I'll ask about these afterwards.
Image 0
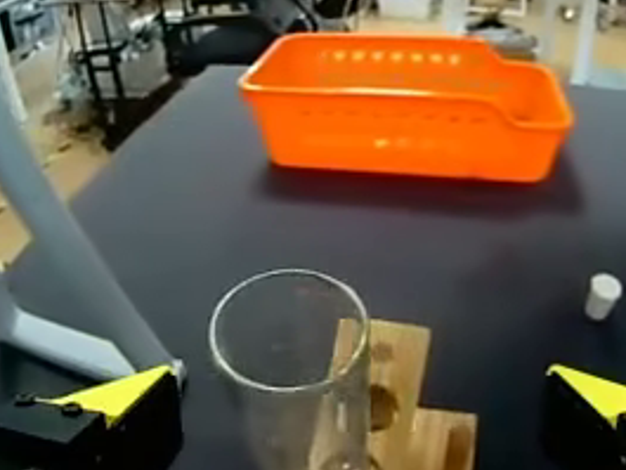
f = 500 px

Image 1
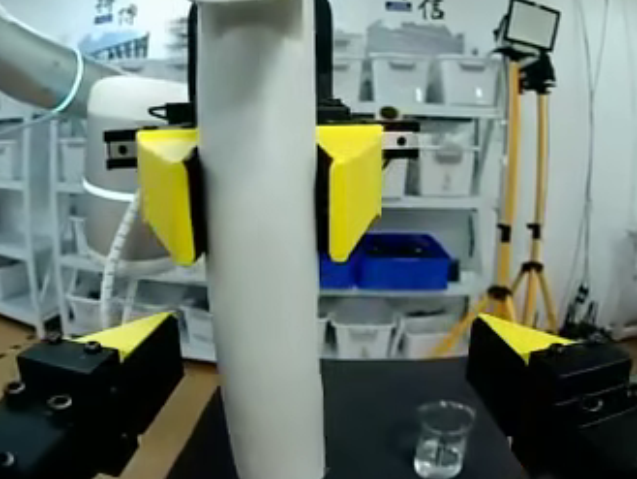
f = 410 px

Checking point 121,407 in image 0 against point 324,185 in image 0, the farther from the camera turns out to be point 324,185 in image 0.
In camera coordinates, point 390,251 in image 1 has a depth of 2.098 metres.
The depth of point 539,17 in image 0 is 3.409 metres.
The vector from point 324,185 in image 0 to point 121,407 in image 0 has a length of 0.374 metres.
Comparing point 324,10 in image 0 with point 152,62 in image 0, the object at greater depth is point 152,62 in image 0.
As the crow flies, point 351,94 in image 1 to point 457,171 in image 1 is 0.612 metres.
